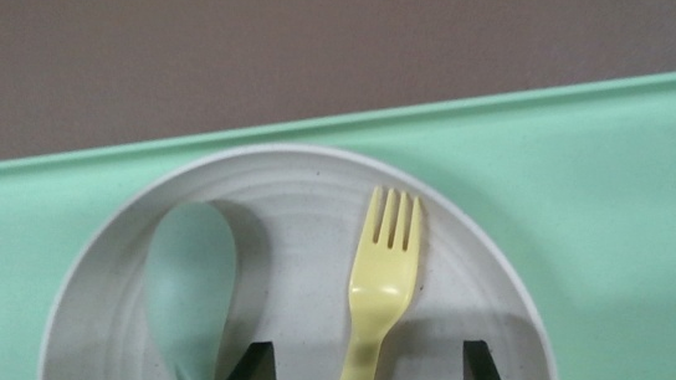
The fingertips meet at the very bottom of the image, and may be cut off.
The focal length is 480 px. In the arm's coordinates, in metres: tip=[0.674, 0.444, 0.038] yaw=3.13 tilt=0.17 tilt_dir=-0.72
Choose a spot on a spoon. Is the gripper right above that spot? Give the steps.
Spoon: pixel (189, 272)
Where the gripper would land: (378, 342)
Error right in the picture ≈ -0.070 m
Error up in the picture ≈ 0.028 m
Picture right, in the arm's axes = (cos(yaw), sin(yaw)) = (cos(3.13), sin(3.13)) = (-1.000, 0.012)
Picture up, in the arm's axes = (-sin(yaw), cos(yaw)) = (-0.012, -1.000)
Move = error right · picture right + error up · picture up = -0.070 · (-1.000, 0.012) + 0.028 · (-0.012, -1.000) = (0.070, -0.029) m
Goal = tip + move = (0.674, 0.444) + (0.070, -0.029) = (0.744, 0.415) m
Distance to move = √(0.070² + (-0.029)²) = 0.076 m
Lined up (within 0.02 m)? 0.076 ≥ 0.02, so no
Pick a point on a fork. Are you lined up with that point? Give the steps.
Fork: pixel (383, 272)
Where the gripper would land: (378, 342)
Error right in the picture ≈ 0.003 m
Error up in the picture ≈ 0.027 m
Picture right, in the arm's axes = (cos(yaw), sin(yaw)) = (cos(3.13), sin(3.13)) = (-1.000, 0.012)
Picture up, in the arm's axes = (-sin(yaw), cos(yaw)) = (-0.012, -1.000)
Move = error right · picture right + error up · picture up = 0.003 · (-1.000, 0.012) + 0.027 · (-0.012, -1.000) = (-0.003, -0.027) m
Goal = tip + move = (0.674, 0.444) + (-0.003, -0.027) = (0.671, 0.417) m
Distance to move = √((-0.003)² + (-0.027)²) = 0.027 m
Lined up (within 0.02 m)? 0.027 ≥ 0.02, so no
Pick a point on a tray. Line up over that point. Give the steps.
Tray: pixel (646, 210)
Where the gripper would land: (378, 342)
Error right in the picture ≈ 0.103 m
Error up in the picture ≈ 0.048 m
Picture right, in the arm's axes = (cos(yaw), sin(yaw)) = (cos(3.13), sin(3.13)) = (-1.000, 0.012)
Picture up, in the arm's axes = (-sin(yaw), cos(yaw)) = (-0.012, -1.000)
Move = error right · picture right + error up · picture up = 0.103 · (-1.000, 0.012) + 0.048 · (-0.012, -1.000) = (-0.104, -0.047) m
Goal = tip + move = (0.674, 0.444) + (-0.104, -0.047) = (0.570, 0.397) m
Distance to move = √((-0.104)² + (-0.047)²) = 0.114 m
Lined up to begin with (within 0.02 m)? 0.114 ≥ 0.02, so no
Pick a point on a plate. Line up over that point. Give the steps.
Plate: pixel (298, 222)
Where the gripper would land: (378, 342)
Error right in the picture ≈ -0.035 m
Error up in the picture ≈ 0.046 m
Picture right, in the arm's axes = (cos(yaw), sin(yaw)) = (cos(3.13), sin(3.13)) = (-1.000, 0.012)
Picture up, in the arm's axes = (-sin(yaw), cos(yaw)) = (-0.012, -1.000)
Move = error right · picture right + error up · picture up = -0.035 · (-1.000, 0.012) + 0.046 · (-0.012, -1.000) = (0.034, -0.046) m
Goal = tip + move = (0.674, 0.444) + (0.034, -0.046) = (0.708, 0.398) m
Distance to move = √(0.034² + (-0.046)²) = 0.057 m
Lined up to begin with (within 0.02 m)? 0.057 ≥ 0.02, so no
